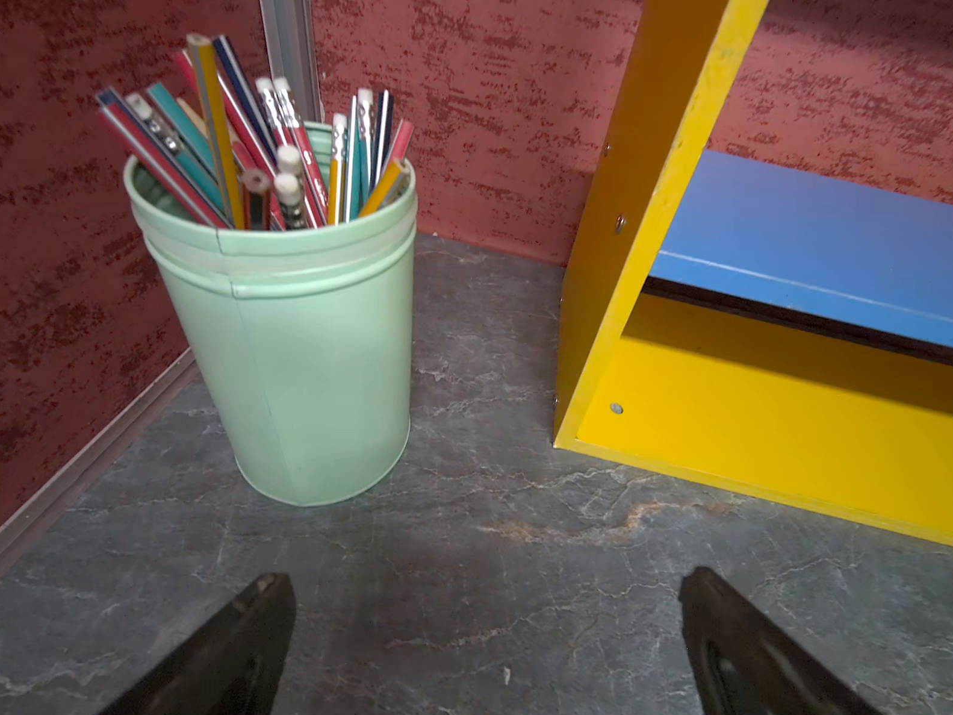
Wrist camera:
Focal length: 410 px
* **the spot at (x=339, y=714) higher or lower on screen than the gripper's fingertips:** lower
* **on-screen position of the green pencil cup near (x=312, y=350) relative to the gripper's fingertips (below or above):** above
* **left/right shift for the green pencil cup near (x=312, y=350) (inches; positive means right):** -2.7
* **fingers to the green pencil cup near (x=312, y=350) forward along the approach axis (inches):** 3.2
